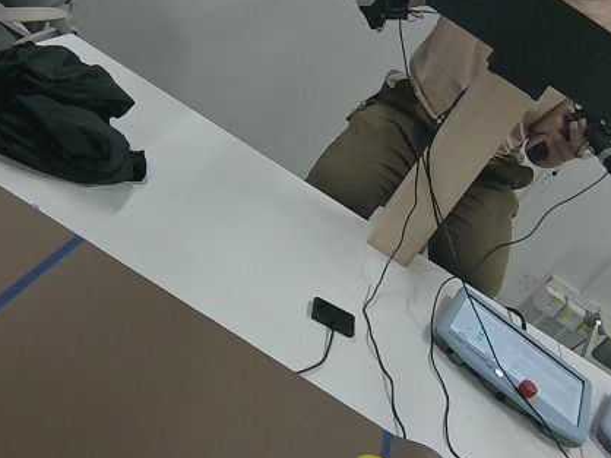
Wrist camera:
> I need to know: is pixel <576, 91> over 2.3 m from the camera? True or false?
false
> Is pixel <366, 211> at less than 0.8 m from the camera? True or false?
false
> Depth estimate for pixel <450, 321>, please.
approximately 1.20 m
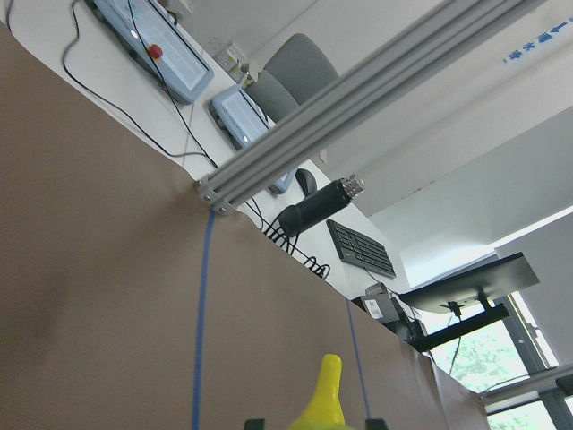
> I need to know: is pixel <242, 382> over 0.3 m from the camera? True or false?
true
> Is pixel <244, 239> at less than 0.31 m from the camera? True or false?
false
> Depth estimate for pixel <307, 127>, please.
approximately 0.54 m
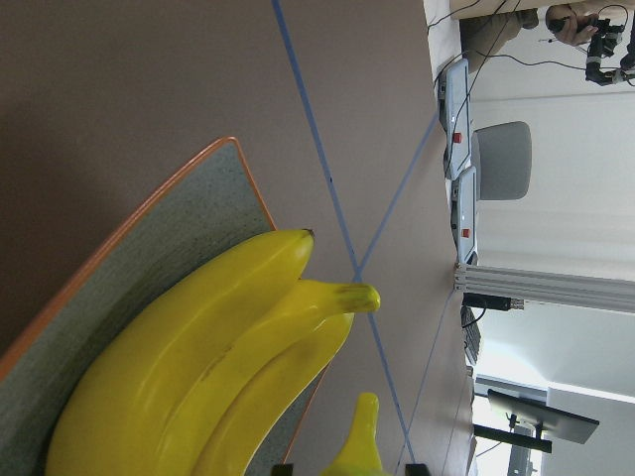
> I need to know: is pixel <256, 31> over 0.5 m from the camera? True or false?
false
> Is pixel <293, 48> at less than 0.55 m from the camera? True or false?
true
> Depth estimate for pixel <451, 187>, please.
approximately 1.40 m
